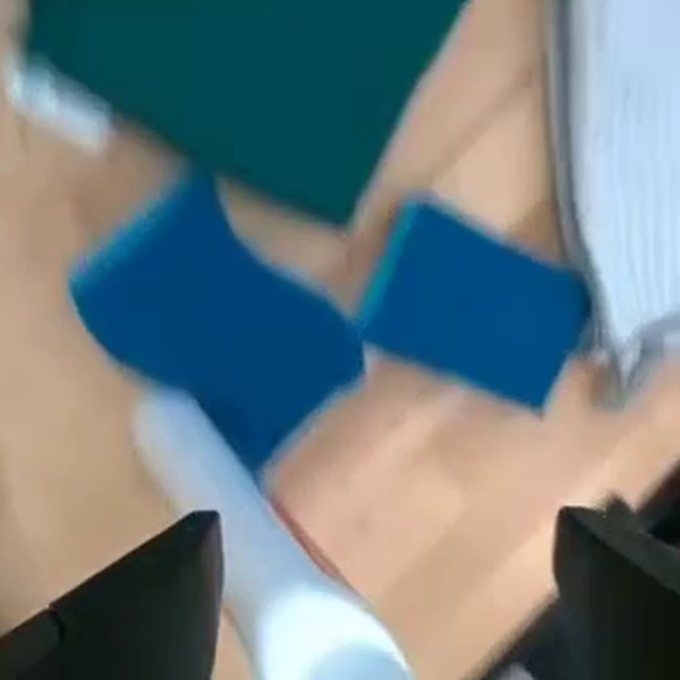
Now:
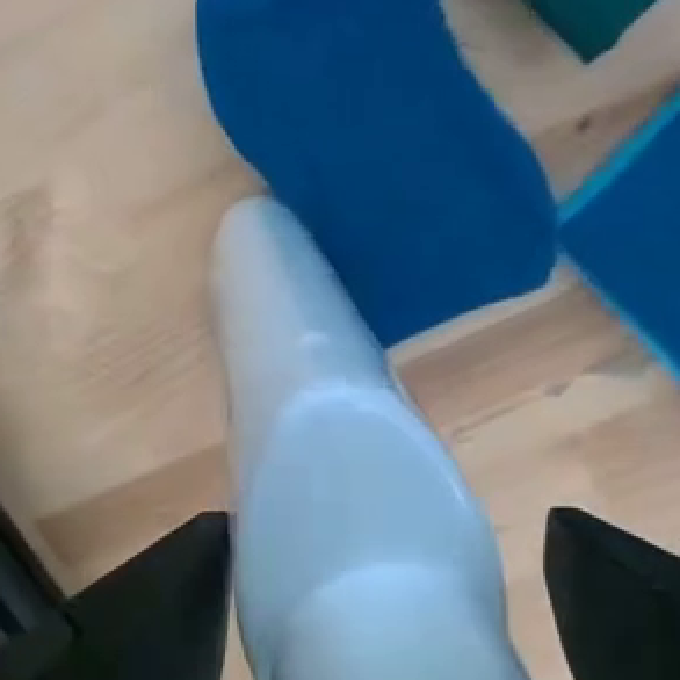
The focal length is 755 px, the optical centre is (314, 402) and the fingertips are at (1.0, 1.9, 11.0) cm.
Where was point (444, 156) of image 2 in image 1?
[270, 322]
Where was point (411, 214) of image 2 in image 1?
[262, 365]
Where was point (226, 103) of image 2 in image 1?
[109, 335]
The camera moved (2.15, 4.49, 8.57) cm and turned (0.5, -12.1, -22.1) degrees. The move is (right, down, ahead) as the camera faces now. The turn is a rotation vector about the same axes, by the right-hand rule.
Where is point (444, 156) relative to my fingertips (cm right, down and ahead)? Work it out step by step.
Match in image 1: (270, 322)
Lens distortion: small
With the camera's turn undone = (270, 322) rotated by (-0.5, 12.1, 22.1) degrees = (459, 347)
Disparity in y = 347 - 156 = 191 px
Pixels from centre = 347 - 402 = -55 px
Depth = (focal length · move down - pixels from centre · move ahead) / disparity = (755 · 4.49 - (-55) · 8.57) / 191 = (3389.95 - (-471.35)) / 191 = 3861.3 / 191 = 20.2 cm
Right of the camera = (x - centre x) · depth / focal length = (444 - 314) · 20.2 / 755 = 3.5 cm
Down from the camera = (y - centre y) · depth / focal length = (156 - 402) · 20.2 / 755 = -6.6 cm
From the fingertips = (right, down, depth) - fingertips = (3.5, -6.6, 20.2) - (1.0, 1.9, 11.0) = (2.5, -8.5, 9.2) cm
If I closed now, would that point be between the fingertips? no
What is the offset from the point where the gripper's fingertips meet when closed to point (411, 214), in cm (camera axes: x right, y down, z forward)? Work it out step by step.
Match in image 1: (262, 365)
Lens distortion: small
With the camera's turn undone = (262, 365) rotated by (-0.5, 12.1, 22.1) degrees = (435, 385)
Disparity in y = 385 - 214 = 171 px
Pixels from centre = 385 - 402 = -17 px
Depth = (focal length · move down - pixels from centre · move ahead) / disparity = (755 · 4.49 - (-17) · 8.57) / 171 = (3389.95 - (-145.69)) / 171 = 3535.64 / 171 = 20.7 cm
Right of the camera = (x - centre x) · depth / focal length = (411 - 314) · 20.7 / 755 = 2.7 cm
Down from the camera = (y - centre y) · depth / focal length = (214 - 402) · 20.7 / 755 = -5.2 cm
From the fingertips = (right, down, depth) - fingertips = (2.7, -5.2, 20.7) - (1.0, 1.9, 11.0) = (1.7, -7.1, 9.7) cm
If I closed now, would that point be between the fingertips? no
